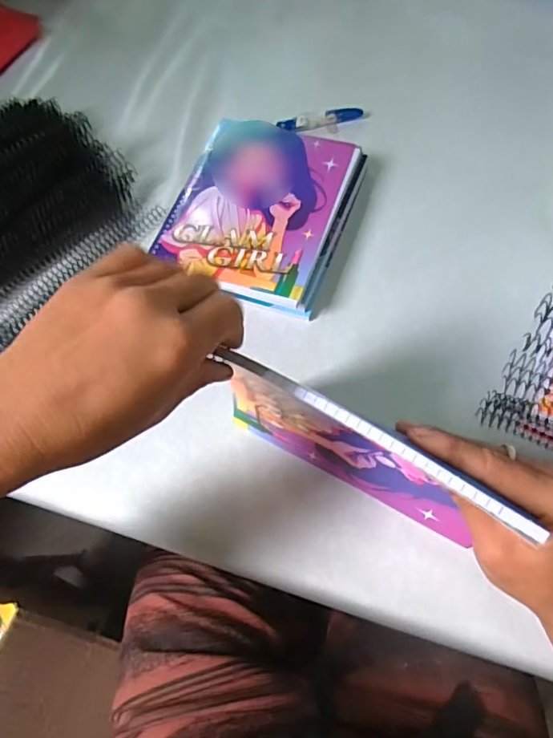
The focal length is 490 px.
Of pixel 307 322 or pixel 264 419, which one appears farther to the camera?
pixel 307 322

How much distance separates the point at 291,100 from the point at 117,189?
0.244 m

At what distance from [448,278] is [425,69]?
0.317m

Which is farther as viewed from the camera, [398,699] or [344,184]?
[344,184]

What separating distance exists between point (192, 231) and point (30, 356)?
0.921ft

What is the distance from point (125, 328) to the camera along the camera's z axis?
0.196 m

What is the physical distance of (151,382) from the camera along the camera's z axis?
0.648 ft

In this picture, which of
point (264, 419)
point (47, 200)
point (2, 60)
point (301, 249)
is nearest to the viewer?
point (264, 419)

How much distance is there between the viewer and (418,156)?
1.760 feet

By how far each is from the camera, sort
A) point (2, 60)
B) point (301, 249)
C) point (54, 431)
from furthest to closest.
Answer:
point (2, 60)
point (301, 249)
point (54, 431)

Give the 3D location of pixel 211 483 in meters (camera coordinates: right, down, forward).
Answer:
(-0.050, 0.088, 0.378)

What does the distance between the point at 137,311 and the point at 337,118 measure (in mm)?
453

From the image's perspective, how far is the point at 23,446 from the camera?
7.29 inches

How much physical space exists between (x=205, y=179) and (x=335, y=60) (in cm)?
29.8

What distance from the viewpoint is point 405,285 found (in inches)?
18.14

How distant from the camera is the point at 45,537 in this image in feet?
3.625

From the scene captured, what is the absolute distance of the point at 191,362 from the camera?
20.7cm

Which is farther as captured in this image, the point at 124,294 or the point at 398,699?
the point at 398,699

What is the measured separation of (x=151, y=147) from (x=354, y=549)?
1.554ft

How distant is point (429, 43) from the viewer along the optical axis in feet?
2.079

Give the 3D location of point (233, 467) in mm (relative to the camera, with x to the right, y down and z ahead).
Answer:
(-33, 76, 382)

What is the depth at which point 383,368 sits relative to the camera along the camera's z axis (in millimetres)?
415

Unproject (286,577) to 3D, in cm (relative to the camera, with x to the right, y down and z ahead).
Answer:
(0.7, 14.9, 35.0)
